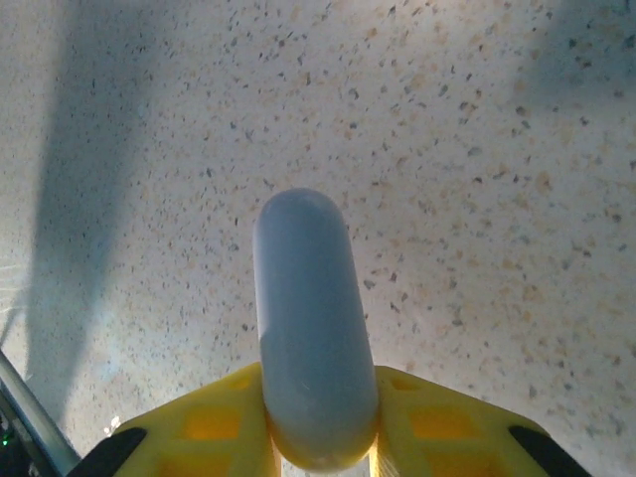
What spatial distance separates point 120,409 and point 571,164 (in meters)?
0.297

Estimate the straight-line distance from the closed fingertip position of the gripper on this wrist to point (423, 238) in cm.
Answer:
5.5

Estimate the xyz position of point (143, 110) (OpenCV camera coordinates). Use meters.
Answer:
(-0.099, -0.074, 0.217)

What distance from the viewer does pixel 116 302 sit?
0.845 ft

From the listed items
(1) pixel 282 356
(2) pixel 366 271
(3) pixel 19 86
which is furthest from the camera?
(3) pixel 19 86

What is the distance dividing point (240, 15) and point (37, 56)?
0.249 metres

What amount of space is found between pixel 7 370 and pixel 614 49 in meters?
0.582

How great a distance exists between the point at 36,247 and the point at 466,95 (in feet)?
1.268

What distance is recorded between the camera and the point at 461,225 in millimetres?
114

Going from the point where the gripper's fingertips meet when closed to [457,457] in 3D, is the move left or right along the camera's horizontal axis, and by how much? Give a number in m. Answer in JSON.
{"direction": "right", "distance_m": 0.019}

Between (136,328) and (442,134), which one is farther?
(136,328)

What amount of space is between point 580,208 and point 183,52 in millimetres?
183

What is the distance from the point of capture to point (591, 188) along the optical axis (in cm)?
9.3

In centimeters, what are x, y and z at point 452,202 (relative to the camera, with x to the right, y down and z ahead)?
(3.9, -1.2, 11.5)

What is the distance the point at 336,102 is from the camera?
137 millimetres

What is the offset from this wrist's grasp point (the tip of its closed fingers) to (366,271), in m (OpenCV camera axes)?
(0.015, -0.024, 0.042)

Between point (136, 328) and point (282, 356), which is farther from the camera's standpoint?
point (136, 328)

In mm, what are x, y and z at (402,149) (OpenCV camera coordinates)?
(26, -29, 123)

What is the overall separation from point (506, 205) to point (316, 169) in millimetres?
67

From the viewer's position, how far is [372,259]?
133 mm

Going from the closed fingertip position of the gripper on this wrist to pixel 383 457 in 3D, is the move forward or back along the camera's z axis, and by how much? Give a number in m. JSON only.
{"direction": "back", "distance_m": 0.026}

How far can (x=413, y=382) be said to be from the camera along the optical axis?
0.080m

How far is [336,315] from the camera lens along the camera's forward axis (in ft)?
0.248

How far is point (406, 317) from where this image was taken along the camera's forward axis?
12.7 cm

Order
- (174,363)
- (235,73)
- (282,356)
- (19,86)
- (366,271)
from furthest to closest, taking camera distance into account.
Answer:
(19,86) > (174,363) > (235,73) > (366,271) > (282,356)

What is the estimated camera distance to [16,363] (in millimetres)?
421

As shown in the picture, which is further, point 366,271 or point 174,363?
point 174,363
